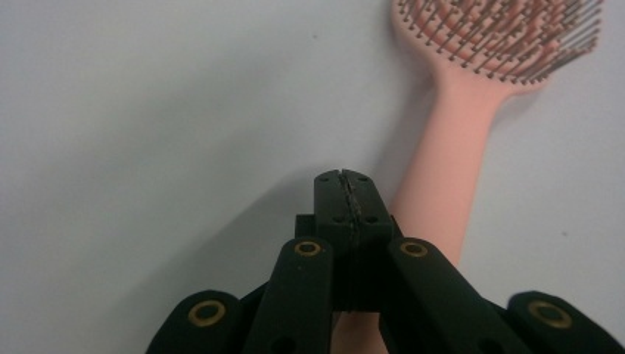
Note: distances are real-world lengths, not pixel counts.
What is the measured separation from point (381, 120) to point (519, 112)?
0.060 m

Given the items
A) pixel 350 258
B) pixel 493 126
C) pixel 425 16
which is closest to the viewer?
pixel 350 258

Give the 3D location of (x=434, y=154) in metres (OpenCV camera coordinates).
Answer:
(0.037, -0.007, 0.097)

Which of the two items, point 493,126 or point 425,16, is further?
point 493,126

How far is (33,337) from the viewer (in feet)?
0.348

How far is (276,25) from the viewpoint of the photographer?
0.135 metres

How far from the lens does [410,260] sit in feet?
0.227

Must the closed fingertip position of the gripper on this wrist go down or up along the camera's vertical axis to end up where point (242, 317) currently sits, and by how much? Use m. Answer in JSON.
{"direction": "down", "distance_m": 0.019}

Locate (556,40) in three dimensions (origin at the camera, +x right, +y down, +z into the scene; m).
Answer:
(0.084, -0.047, 0.109)

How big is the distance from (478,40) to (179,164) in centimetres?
11.5

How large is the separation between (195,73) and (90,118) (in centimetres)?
4.4

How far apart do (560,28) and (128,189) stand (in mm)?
164

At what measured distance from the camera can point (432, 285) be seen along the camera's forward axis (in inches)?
2.41

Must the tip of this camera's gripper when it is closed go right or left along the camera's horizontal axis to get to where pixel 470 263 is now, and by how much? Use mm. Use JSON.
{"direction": "right", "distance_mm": 51}

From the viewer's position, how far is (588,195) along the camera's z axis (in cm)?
12.9

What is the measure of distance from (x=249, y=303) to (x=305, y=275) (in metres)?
0.013

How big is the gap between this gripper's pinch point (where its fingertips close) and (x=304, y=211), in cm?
1.5

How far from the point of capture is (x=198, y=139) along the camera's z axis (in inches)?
4.88

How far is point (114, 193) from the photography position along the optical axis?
118mm

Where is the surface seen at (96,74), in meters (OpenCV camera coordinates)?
(-0.086, -0.041, 0.127)

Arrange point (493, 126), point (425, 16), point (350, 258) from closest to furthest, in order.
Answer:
point (350, 258)
point (425, 16)
point (493, 126)

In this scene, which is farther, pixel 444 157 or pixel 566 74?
pixel 566 74

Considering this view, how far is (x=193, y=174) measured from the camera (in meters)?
0.121

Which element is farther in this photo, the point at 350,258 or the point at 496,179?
the point at 496,179

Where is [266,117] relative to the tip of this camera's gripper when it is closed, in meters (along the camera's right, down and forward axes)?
(-0.028, -0.031, 0.014)

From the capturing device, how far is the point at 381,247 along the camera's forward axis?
0.078m

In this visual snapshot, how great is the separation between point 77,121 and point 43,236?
0.145 feet
